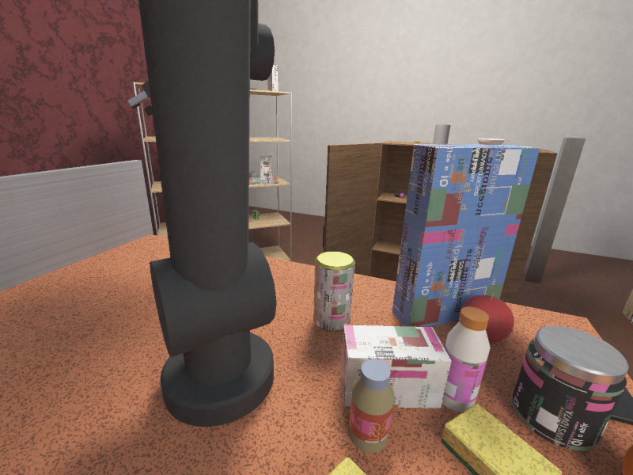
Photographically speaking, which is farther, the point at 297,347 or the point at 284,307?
the point at 284,307

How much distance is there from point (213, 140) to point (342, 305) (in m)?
0.342

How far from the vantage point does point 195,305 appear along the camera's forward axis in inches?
12.58

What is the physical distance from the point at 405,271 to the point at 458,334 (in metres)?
0.174

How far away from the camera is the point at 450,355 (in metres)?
0.382

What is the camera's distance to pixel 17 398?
393 mm

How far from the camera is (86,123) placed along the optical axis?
213.4 centimetres

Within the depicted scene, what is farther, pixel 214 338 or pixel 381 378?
pixel 214 338

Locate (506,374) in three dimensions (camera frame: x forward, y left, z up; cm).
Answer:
(45.6, -27.3, -19.7)

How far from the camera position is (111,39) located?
7.229 feet

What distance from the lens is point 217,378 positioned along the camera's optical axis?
1.234 feet

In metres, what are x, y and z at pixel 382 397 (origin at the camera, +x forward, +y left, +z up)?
(0.322, -0.067, -0.163)

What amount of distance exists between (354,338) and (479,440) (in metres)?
0.164

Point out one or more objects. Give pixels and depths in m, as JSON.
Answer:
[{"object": "box", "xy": [405, 360], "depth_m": 0.371}, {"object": "bottle", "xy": [371, 407], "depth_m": 0.320}, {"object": "can", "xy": [333, 290], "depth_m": 0.504}]

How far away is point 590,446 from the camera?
1.129 feet

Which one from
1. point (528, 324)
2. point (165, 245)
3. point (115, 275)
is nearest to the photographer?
point (528, 324)

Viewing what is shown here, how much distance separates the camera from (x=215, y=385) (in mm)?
377

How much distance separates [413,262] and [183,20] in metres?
0.430
